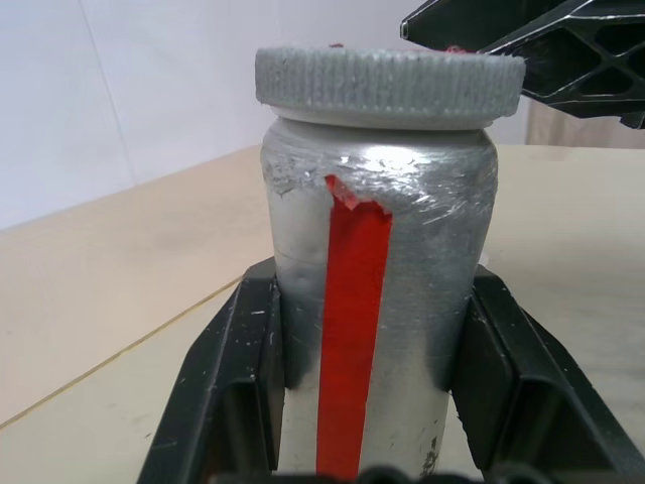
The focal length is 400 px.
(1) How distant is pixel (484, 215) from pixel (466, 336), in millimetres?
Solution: 23 millimetres
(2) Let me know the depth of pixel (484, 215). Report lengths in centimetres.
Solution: 6.6 centimetres
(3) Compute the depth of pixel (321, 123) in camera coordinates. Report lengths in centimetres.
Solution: 6.2 centimetres
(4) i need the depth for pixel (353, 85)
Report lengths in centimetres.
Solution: 5.6 centimetres
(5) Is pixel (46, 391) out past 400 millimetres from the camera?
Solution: no
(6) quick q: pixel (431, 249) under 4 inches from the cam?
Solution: yes
